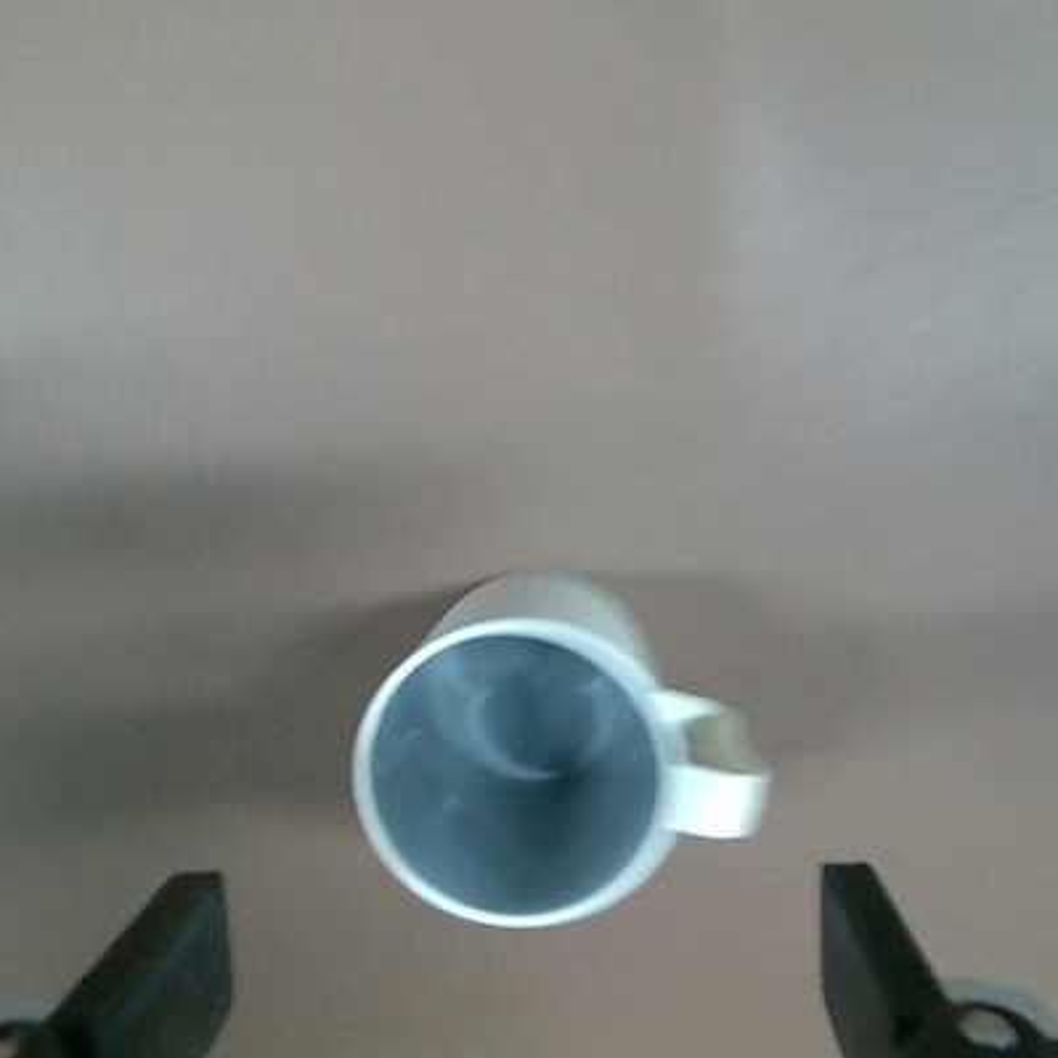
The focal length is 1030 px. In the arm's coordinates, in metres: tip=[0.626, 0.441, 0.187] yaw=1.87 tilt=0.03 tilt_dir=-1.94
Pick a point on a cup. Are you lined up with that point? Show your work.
Cup: pixel (534, 772)
Spot straight below the gripper: (572, 643)
Gap right in the picture ≈ -0.013 m
Gap up in the picture ≈ -0.043 m
Picture right, in the arm's axes = (cos(yaw), sin(yaw)) = (cos(1.87), sin(1.87)) = (-0.295, 0.956)
Picture up, in the arm's axes = (-sin(yaw), cos(yaw)) = (-0.956, -0.295)
Move = gap right · picture right + gap up · picture up = -0.013 · (-0.295, 0.956) + (-0.043) · (-0.956, -0.295) = (0.045, 0.000) m
Goal = tip + move = (0.626, 0.441) + (0.045, 0.000) = (0.671, 0.441) m
Distance to move = √(0.045² + 0.000²) = 0.045 m
Lined up (within 0.02 m)? 0.045 ≥ 0.02, so no
